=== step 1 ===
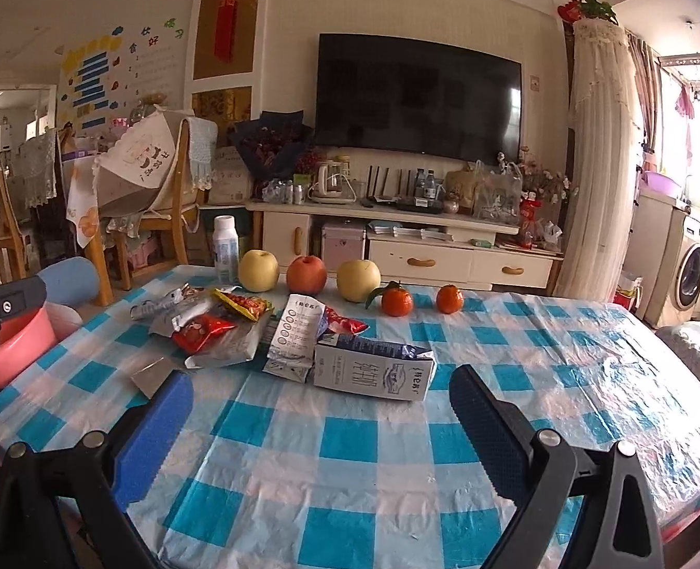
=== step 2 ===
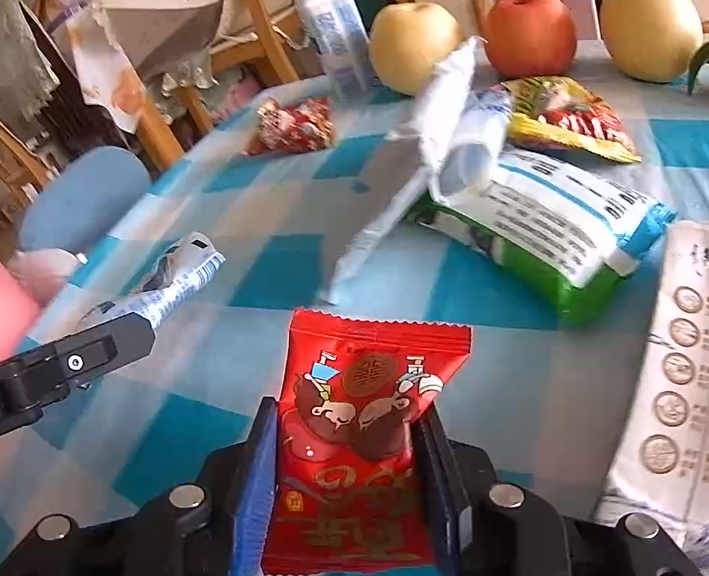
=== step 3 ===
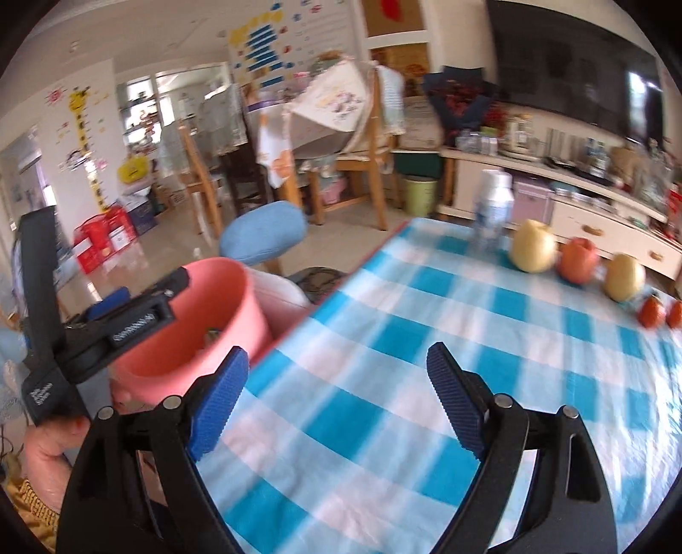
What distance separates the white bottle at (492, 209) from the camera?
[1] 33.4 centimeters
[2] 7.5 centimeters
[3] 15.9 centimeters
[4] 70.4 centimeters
1

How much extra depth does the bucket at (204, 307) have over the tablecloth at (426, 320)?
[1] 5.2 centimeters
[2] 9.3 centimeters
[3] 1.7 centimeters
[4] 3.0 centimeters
2

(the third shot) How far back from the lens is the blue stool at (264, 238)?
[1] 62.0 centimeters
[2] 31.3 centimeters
1

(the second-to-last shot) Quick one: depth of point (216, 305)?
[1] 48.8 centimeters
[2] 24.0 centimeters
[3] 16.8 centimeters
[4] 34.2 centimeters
2

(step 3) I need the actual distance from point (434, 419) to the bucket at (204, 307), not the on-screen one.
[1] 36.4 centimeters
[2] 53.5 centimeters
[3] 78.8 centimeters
1

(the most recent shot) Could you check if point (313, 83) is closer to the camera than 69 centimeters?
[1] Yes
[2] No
2

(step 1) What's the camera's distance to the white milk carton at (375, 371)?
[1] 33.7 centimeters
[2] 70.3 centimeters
1

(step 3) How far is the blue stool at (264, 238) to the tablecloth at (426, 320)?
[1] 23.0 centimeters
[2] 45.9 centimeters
2

